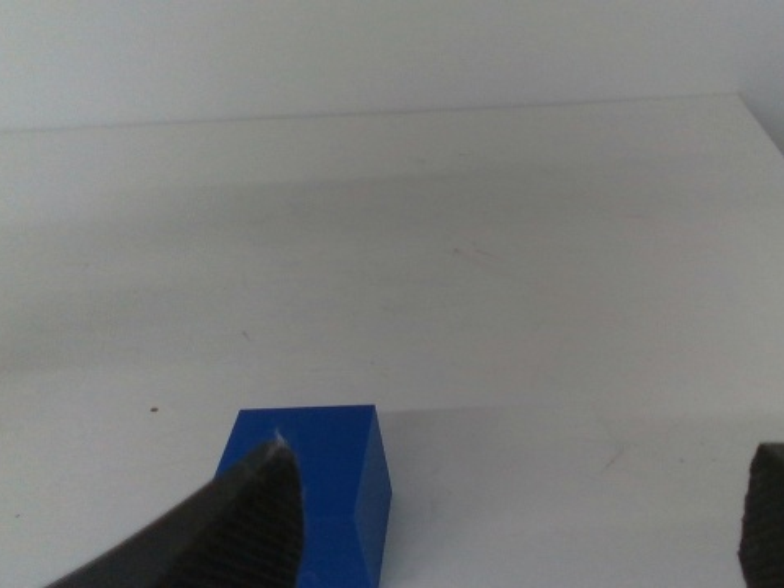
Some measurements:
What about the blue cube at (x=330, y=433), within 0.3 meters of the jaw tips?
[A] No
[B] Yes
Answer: B
